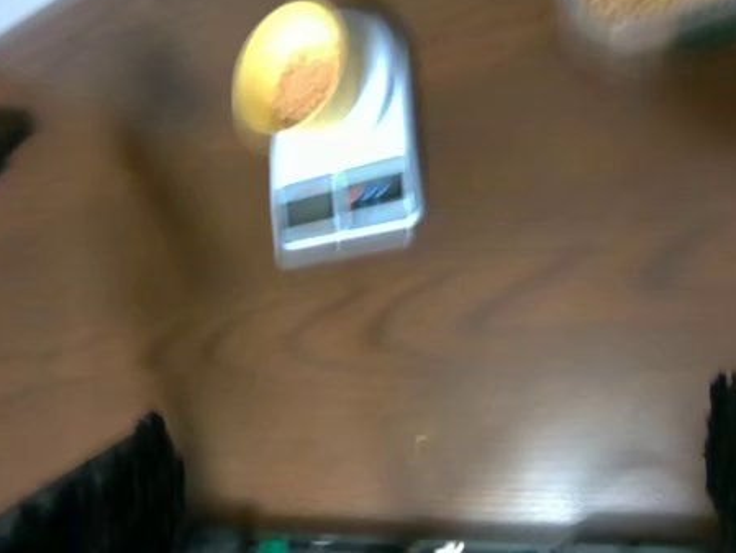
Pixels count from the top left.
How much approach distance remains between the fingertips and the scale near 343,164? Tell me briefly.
41.4cm or so.
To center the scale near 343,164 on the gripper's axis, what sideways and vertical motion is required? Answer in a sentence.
It's 7.8cm left and 5.9cm down.
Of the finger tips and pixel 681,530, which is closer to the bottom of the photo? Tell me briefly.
Pixel 681,530 is closer to the bottom edge than the finger tips.
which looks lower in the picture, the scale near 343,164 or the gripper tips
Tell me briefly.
In the picture, the gripper tips appear lower than the scale near 343,164.
